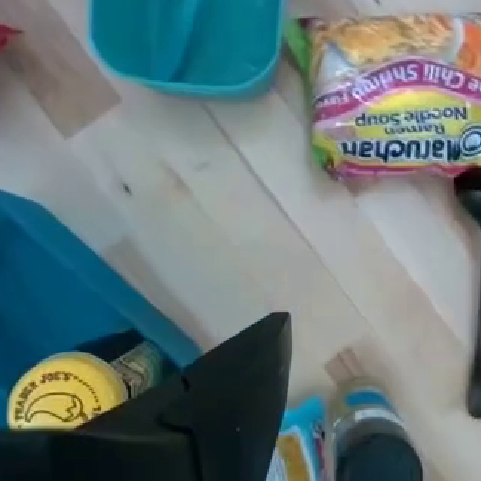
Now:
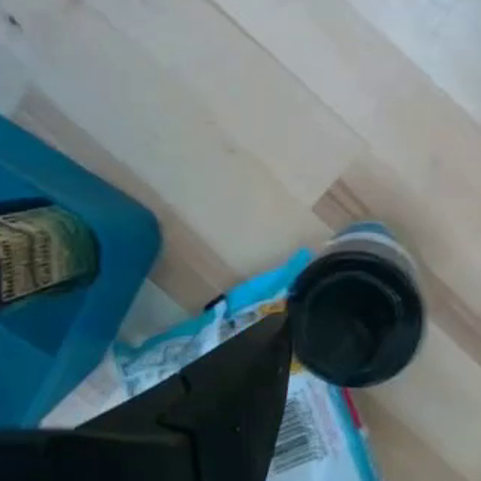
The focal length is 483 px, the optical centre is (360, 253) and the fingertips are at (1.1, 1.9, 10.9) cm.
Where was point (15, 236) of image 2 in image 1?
[137, 378]
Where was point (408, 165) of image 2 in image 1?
[396, 346]
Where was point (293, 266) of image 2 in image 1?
[306, 409]
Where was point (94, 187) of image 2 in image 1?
[165, 325]
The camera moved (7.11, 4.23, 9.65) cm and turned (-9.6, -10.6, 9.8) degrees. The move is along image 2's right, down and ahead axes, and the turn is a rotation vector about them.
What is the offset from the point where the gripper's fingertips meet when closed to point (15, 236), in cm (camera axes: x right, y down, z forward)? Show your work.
In image 1: (137, 378)
Lens distortion: small
Without the rotation = (137, 378) rotated by (9.6, 10.6, -9.8) degrees = (258, 315)
Parallax in x = 258 - 15 = 243 px
Pixels from centre = 258 - 360 = -102 px
Depth = (focal length * move right - pixels from centre * move ahead) / parallax = (483 * 7.11 - (-102) * 9.65) / 243 = (3434.13 - (-984.3)) / 243 = 4418.43 / 243 = 18.2 cm
Right of the camera ≈ -13.2 cm
Down from the camera ≈ -0.6 cm
Offset = (right, down, depth) - fingertips = (-13.2, -0.6, 18.2) - (1.1, 1.9, 10.9) = (-14.3, -2.5, 7.3) cm
Between the fingers? no
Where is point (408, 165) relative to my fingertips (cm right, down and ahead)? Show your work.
In image 1: (396, 346)
Lens distortion: small
Without the rotation = (396, 346) rotated by (9.6, 10.6, -9.8) degrees = (495, 251)
Parallax in x = 495 - 408 = 87 px
Pixels from centre = 495 - 360 = 135 px
Depth = (focal length * move right - pixels from centre * move ahead) / parallax = (483 * 7.11 - 135 * 9.65) / 87 = (3434.13 - 1302.75) / 87 = 2131.38 / 87 = 24.5 cm
Right of the camera = (x - centre x) * depth / focal length = (408 - 360) * 24.5 / 483 = 2.4 cm
Down from the camera = (y - centre y) * depth / focal length = (165 - 253) * 24.5 / 483 = -4.5 cm
Offset = (right, down, depth) - fingertips = (2.4, -4.5, 24.5) - (1.1, 1.9, 10.9) = (1.3, -6.4, 13.6) cm
Between the fingers? no
